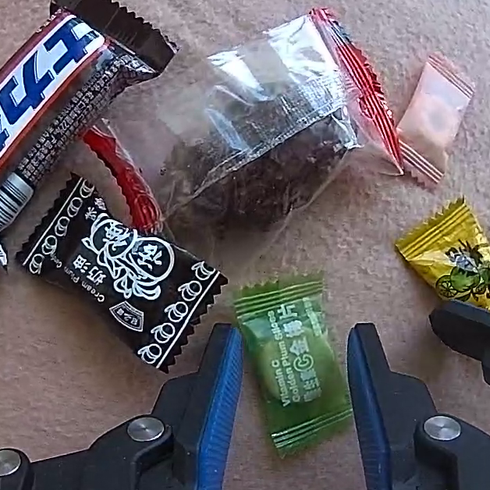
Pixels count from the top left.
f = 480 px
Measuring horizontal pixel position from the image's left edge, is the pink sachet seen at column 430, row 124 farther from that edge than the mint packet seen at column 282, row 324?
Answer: Yes.
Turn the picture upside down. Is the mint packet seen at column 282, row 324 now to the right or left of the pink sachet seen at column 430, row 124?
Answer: Right.
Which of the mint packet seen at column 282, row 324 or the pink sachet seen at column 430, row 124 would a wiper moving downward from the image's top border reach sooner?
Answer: The pink sachet.
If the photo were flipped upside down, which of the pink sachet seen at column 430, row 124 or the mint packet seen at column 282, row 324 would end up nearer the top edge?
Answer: The mint packet.
